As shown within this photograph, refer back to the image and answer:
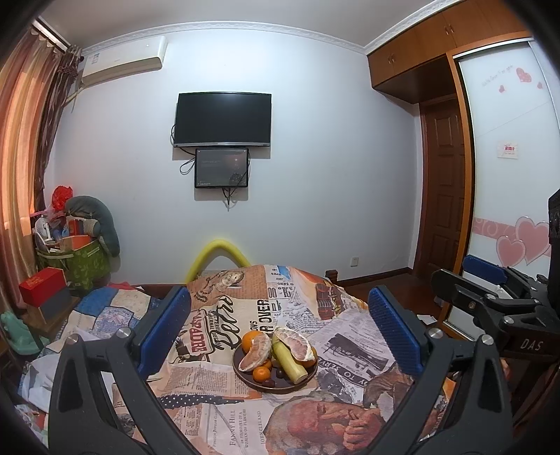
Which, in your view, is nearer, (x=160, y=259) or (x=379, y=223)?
(x=160, y=259)

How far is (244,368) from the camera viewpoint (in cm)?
37.9

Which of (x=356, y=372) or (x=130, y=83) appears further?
(x=130, y=83)

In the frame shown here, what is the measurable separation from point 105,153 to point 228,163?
108.2 cm

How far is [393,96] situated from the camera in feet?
5.99

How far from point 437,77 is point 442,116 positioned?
1.815 ft

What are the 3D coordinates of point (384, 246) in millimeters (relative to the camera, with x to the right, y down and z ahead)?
(1105, 219, 2110)

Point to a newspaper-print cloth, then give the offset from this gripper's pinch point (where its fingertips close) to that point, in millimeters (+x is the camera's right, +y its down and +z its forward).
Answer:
(224, 403), offset (-105, 296, 161)

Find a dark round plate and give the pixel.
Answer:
(277,387)

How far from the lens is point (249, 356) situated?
15.54 inches

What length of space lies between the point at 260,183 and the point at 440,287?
159.9 centimetres

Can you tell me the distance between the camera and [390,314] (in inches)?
3.28

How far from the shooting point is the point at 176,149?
142.3 centimetres

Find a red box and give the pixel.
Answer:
(44, 285)

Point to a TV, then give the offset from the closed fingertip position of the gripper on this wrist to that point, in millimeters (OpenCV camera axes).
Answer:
(222, 119), offset (-426, -818, 1277)

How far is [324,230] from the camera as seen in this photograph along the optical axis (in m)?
1.87

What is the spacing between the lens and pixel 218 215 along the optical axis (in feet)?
5.25

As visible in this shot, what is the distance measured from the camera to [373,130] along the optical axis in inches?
71.93

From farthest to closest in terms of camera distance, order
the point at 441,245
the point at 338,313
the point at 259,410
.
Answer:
the point at 441,245
the point at 338,313
the point at 259,410

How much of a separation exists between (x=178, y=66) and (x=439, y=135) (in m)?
2.58

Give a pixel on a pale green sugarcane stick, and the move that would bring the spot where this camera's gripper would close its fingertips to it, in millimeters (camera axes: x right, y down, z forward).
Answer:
(289, 361), offset (17, 237, 242)

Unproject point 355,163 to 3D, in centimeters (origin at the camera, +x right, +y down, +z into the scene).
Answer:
(68.8, -57.5, 183.3)
